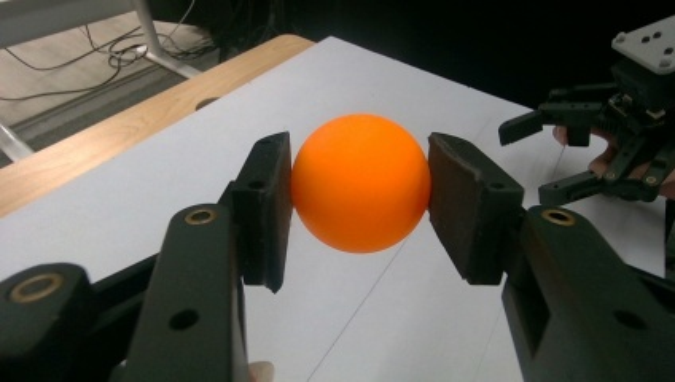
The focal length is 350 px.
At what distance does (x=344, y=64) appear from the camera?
0.537 metres

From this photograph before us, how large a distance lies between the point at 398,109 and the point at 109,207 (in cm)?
34.9

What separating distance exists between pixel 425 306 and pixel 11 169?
453 millimetres

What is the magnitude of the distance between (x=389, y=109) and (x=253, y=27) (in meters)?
1.564

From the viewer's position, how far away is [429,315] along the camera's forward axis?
0.872ft

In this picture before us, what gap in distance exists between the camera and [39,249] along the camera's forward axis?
0.931 ft

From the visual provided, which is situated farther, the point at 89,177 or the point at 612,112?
the point at 89,177

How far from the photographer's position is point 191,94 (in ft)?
1.624

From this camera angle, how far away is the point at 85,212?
1.025 ft

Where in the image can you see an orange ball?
(360, 183)

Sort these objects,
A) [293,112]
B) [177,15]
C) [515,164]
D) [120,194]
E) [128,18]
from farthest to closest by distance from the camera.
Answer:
[128,18]
[177,15]
[293,112]
[515,164]
[120,194]

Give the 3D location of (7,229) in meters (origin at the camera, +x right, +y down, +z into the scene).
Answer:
(-0.285, 0.033, 0.296)

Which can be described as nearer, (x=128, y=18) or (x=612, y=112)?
(x=612, y=112)

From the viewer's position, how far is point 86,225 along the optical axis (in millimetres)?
303

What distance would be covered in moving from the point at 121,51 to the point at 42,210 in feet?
6.710

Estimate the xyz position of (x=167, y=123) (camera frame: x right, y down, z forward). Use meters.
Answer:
(-0.220, -0.088, 0.447)

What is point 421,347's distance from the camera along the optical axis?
249mm

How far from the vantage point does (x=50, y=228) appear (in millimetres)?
299
